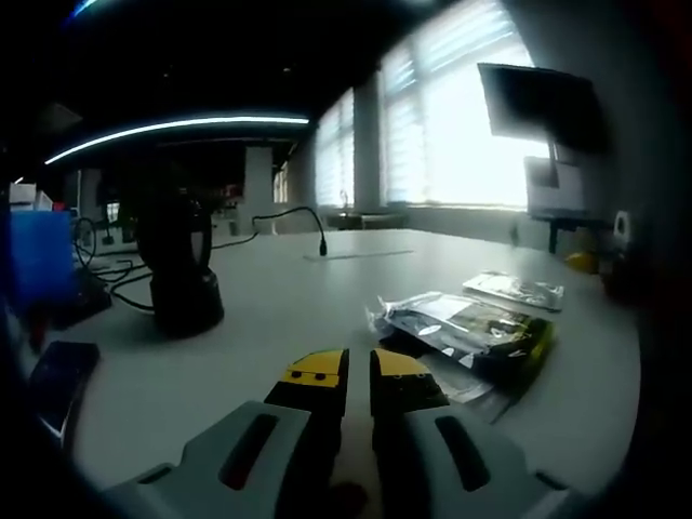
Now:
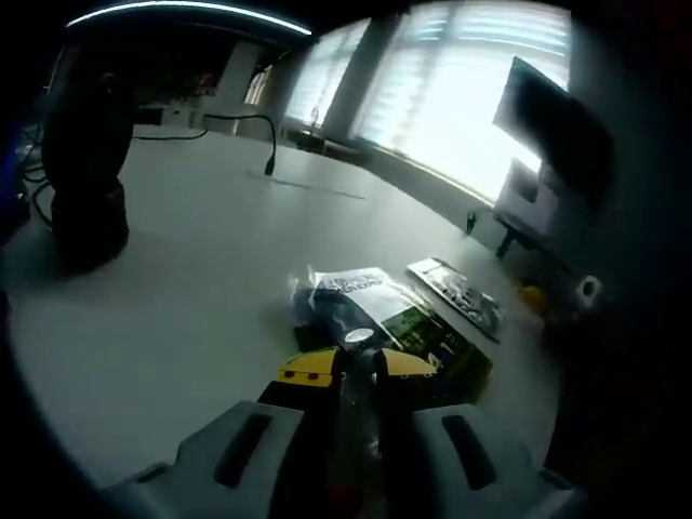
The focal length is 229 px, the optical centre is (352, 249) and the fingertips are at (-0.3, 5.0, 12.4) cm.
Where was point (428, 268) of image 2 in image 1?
[481, 280]
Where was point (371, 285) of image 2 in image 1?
[432, 301]
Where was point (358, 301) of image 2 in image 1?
[424, 311]
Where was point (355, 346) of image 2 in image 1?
[428, 337]
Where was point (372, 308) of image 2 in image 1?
[436, 313]
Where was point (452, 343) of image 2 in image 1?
[512, 318]
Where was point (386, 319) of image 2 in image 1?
[449, 317]
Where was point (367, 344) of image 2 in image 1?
[436, 334]
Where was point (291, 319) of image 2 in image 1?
[375, 335]
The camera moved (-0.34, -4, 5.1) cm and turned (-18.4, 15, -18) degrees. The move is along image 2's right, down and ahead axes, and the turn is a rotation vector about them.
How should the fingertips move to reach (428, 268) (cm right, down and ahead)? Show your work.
Match in image 1: (481, 280)
Lens distortion: too large to triangulate
Estimated depth ≈ 31.7 cm
Right of the camera ≈ 11.0 cm
Down from the camera ≈ 2.8 cm
Offset = (right, down, depth) - fingertips = (11.0, 2.8, 31.7) - (-0.3, 5.0, 12.4) = (11.3, -2.2, 19.3) cm
Between the fingers? no
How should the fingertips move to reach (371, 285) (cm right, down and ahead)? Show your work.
Match in image 1: (432, 301)
Lens distortion: too large to triangulate
Estimated depth ≈ 19.5 cm
Right of the camera = (x - centre x) * depth / focal length = (371 - 352) * 19.5 / 229 = 1.6 cm
Down from the camera = (y - centre y) * depth / focal length = (285 - 249) * 19.5 / 229 = 3.1 cm
Offset = (right, down, depth) - fingertips = (1.6, 3.1, 19.5) - (-0.3, 5.0, 12.4) = (1.9, -1.9, 7.1) cm
Between the fingers? no
